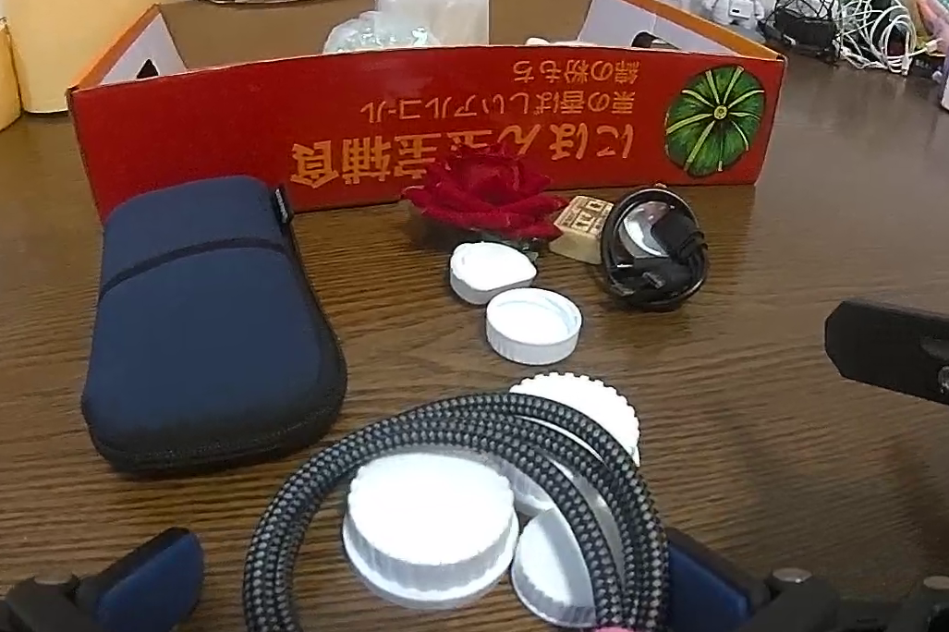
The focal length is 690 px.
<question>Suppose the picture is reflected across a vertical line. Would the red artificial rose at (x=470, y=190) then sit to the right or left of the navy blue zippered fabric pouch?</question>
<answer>left</answer>
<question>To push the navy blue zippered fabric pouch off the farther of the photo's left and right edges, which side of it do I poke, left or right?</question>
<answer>left</answer>
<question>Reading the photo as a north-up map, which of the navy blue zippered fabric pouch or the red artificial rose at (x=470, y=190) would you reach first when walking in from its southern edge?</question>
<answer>the navy blue zippered fabric pouch</answer>
